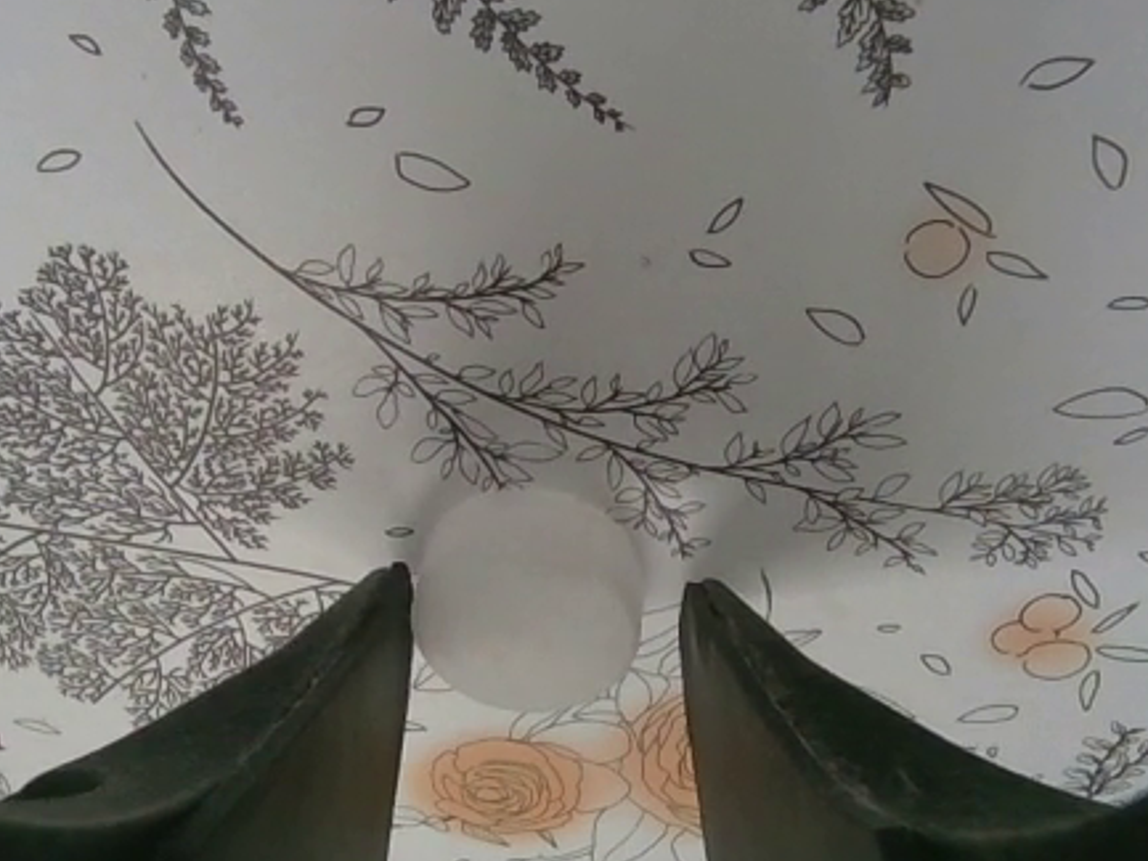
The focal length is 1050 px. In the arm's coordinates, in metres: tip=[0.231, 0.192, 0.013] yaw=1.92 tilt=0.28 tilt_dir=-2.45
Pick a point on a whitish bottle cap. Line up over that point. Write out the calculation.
Whitish bottle cap: at (526, 594)
Going straight down, the gripper lands at: (544, 596)
Gap right in the picture ≈ -0.002 m
Gap up in the picture ≈ 0.010 m
Picture right, in the arm's axes = (cos(yaw), sin(yaw)) = (cos(1.92), sin(1.92)) = (-0.342, 0.940)
Picture up, in the arm's axes = (-sin(yaw), cos(yaw)) = (-0.940, -0.342)
Move = gap right × picture right + gap up × picture up = -0.002 × (-0.342, 0.940) + 0.010 × (-0.940, -0.342) = (-0.009, -0.005) m
New position = tip + move = (0.231, 0.192) + (-0.009, -0.005) = (0.222, 0.187) m
Length of the move = √((-0.009)² + (-0.005)²) = 0.010 m
Lined up before the move (within 0.02 m)? 0.010 < 0.02, so yes
